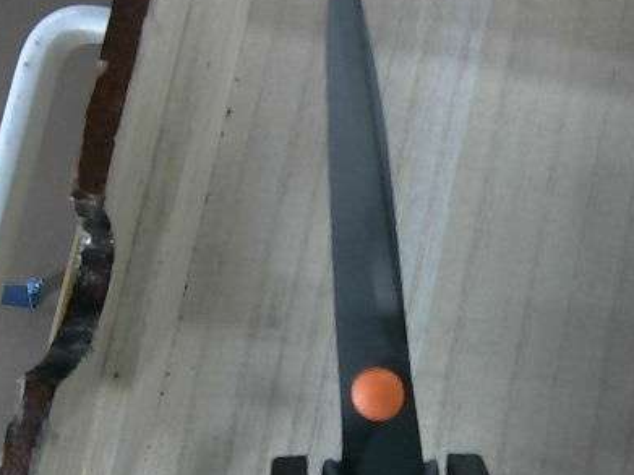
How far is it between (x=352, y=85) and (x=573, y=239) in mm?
129

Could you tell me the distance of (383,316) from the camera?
0.475 feet

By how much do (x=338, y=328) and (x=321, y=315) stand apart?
10.0cm

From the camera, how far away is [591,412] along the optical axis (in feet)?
0.83

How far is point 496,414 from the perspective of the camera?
0.25m

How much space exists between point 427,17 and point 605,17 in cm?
6.1

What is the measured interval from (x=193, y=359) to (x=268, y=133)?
77mm

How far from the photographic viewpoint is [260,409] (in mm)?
246

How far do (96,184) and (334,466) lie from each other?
7.6 centimetres

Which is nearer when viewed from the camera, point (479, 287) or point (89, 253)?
point (89, 253)

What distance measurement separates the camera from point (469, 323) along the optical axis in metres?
0.25

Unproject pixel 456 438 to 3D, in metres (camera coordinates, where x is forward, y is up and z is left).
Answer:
(0.249, -0.066, -0.046)

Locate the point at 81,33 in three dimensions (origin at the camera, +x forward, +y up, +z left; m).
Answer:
(0.210, 0.056, 0.065)

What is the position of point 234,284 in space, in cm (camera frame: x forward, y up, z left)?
(24.7, -1.5, 2.7)

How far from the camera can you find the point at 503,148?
0.25m

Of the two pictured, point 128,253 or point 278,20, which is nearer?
point 128,253

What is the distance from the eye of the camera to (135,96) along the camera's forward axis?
0.17 meters

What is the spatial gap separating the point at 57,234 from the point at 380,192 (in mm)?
238

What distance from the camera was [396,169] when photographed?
25.1 cm

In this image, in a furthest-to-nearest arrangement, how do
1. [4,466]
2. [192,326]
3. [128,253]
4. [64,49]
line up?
1. [192,326]
2. [64,49]
3. [128,253]
4. [4,466]

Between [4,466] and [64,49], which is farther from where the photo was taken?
[64,49]

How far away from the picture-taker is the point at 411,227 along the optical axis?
0.821ft

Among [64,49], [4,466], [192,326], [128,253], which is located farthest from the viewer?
[192,326]
